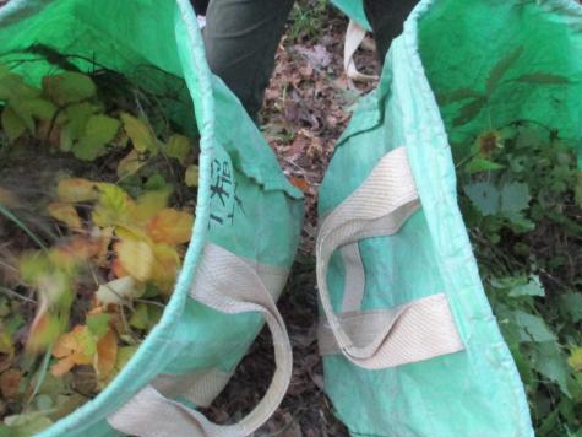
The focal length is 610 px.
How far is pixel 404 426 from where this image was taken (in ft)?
3.29

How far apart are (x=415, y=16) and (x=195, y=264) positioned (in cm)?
49

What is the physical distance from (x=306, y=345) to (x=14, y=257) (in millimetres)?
638

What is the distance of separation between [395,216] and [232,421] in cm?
62

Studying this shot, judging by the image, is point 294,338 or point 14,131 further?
point 294,338

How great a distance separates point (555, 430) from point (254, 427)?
58cm

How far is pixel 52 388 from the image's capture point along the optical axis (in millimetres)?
976

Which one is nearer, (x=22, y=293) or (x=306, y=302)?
(x=22, y=293)

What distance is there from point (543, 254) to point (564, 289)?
8cm

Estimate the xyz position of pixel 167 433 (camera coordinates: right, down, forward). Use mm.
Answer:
(-176, 306, 857)

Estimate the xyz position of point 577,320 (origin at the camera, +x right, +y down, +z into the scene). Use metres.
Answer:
(0.57, 0.20, 1.20)

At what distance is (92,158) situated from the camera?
44.6 inches

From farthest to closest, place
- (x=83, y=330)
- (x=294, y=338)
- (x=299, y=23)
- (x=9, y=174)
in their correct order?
1. (x=299, y=23)
2. (x=294, y=338)
3. (x=9, y=174)
4. (x=83, y=330)

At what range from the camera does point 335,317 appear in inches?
37.4

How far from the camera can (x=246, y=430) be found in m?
0.91

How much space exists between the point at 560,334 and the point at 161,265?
0.78 m

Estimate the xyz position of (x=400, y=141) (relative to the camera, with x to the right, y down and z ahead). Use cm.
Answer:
(17, -12, 94)

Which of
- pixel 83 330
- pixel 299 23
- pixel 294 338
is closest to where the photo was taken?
pixel 83 330

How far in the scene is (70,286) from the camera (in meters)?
0.97

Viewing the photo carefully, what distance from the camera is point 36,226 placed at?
3.47 ft

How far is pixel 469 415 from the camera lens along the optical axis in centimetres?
85

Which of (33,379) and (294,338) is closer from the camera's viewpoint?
(33,379)

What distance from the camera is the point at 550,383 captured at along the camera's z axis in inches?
43.4
